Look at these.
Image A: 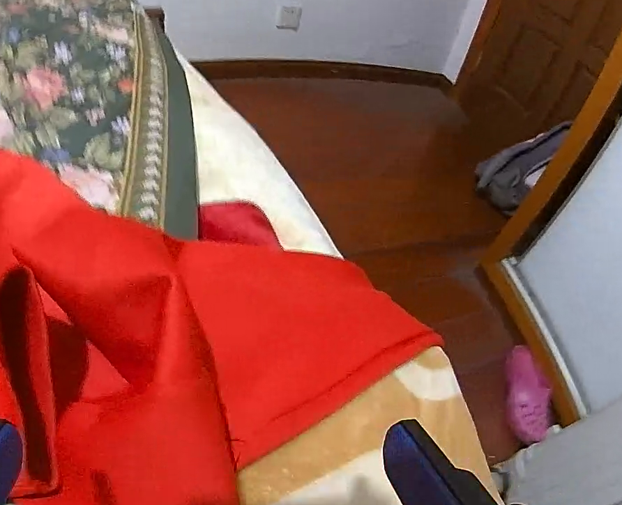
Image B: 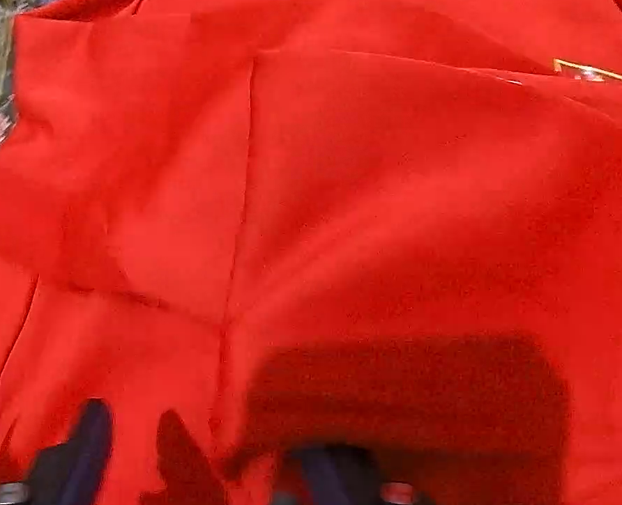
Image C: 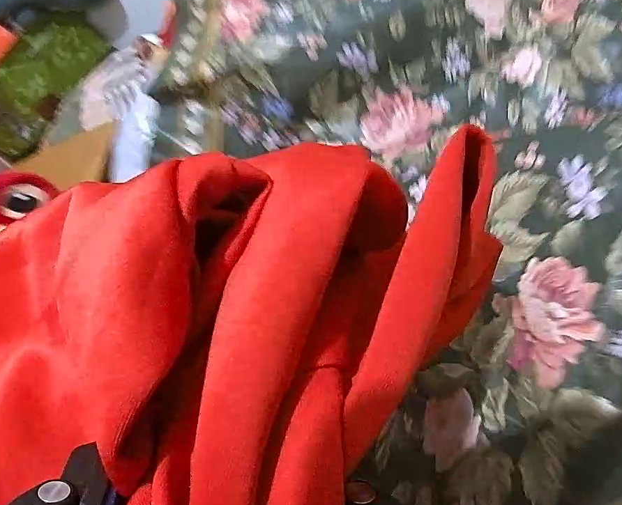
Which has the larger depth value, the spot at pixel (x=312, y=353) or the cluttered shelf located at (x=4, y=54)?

the cluttered shelf located at (x=4, y=54)

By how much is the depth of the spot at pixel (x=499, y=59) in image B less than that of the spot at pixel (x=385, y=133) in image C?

6.2 inches

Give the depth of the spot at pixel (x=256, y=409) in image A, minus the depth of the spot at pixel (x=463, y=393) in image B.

3.8 inches

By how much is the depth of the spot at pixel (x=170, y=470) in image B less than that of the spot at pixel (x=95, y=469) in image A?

1.3 inches

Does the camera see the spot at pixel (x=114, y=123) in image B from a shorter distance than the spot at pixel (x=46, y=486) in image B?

no

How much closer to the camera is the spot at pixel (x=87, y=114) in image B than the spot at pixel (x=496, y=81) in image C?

1.5 inches

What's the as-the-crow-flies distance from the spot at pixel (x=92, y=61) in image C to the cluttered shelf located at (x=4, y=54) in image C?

13.2 inches

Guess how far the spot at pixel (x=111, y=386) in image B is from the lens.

5.4 inches

